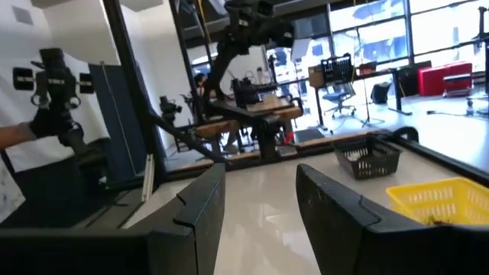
Prompt: how far left or right do the fingers have to go to be in line with the yellow basket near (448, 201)
In cm, please.
Response: Estimate: 30.1cm right.

Prompt: vertical gripper-frame offset to the yellow basket? In cm, please.
Response: Go 16.8cm down.

Prompt: would 32cm of forward travel leave the gripper short of the yellow basket
(Y/N)
Response: N

